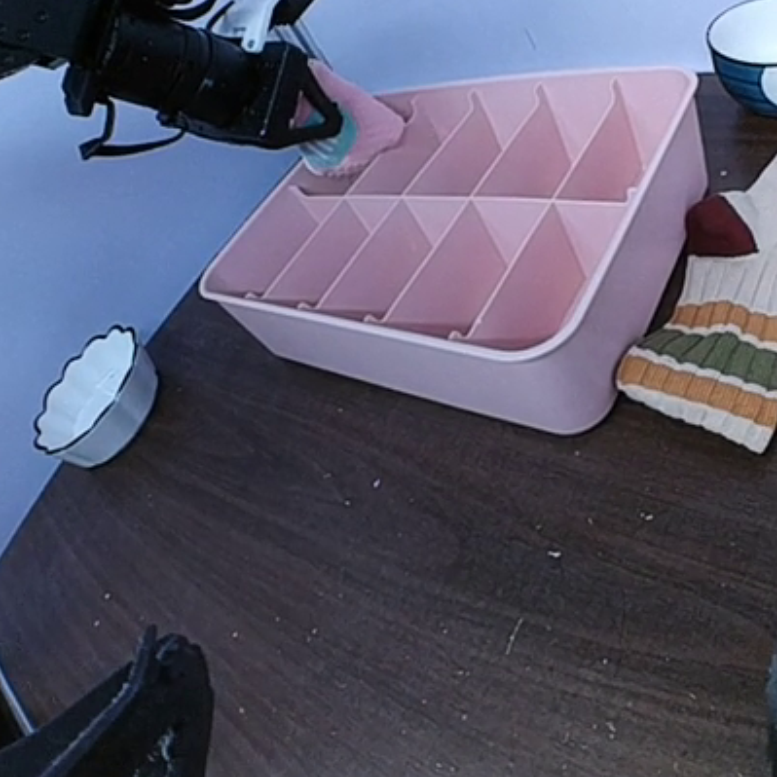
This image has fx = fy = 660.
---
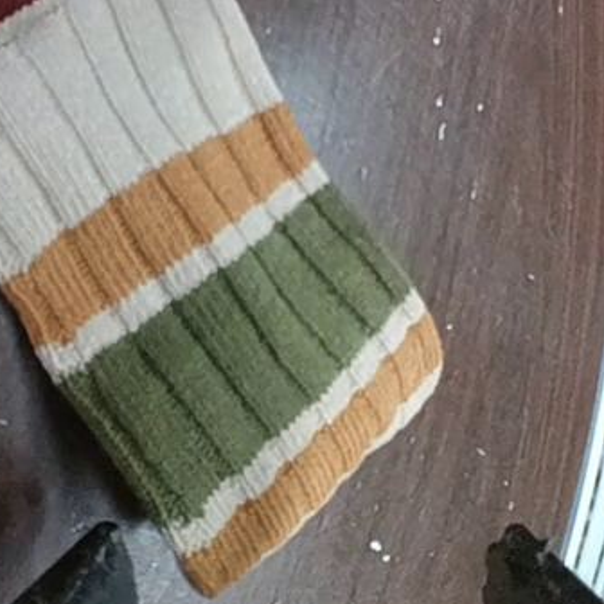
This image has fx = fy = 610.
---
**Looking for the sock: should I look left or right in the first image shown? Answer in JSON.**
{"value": "right"}

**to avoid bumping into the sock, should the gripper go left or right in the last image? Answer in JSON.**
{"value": "right"}

